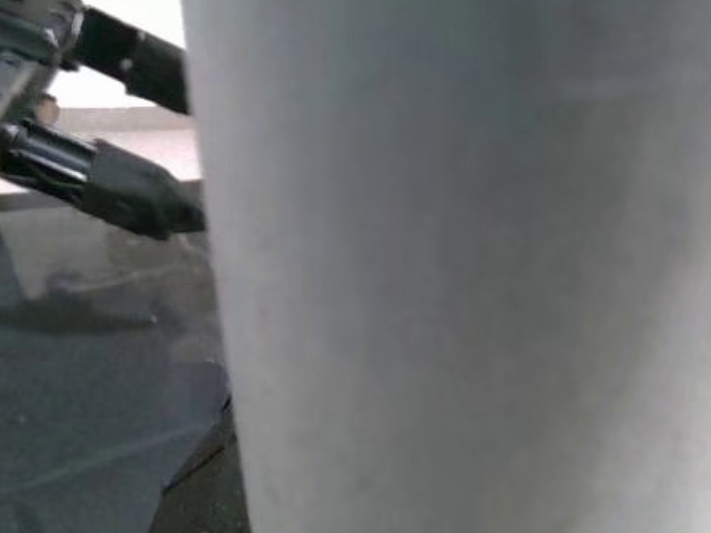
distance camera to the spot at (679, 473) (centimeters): 4.7
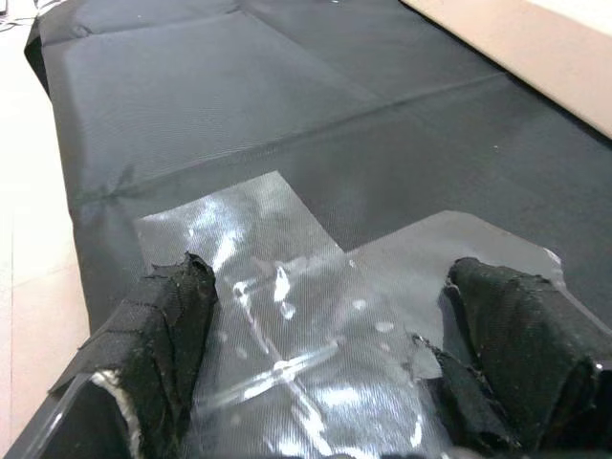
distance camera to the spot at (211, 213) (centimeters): 14.0
